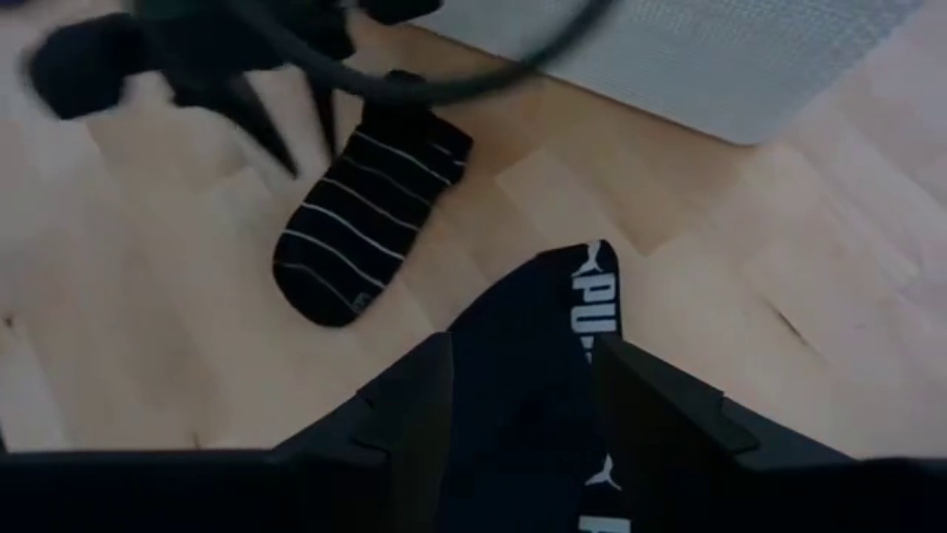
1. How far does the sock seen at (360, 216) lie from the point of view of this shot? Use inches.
12.0in
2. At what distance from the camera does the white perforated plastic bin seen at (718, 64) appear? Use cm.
26.3cm
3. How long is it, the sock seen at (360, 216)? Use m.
0.158m
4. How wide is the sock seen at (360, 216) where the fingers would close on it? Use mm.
74mm
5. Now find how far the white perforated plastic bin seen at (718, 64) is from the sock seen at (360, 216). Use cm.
22.6cm
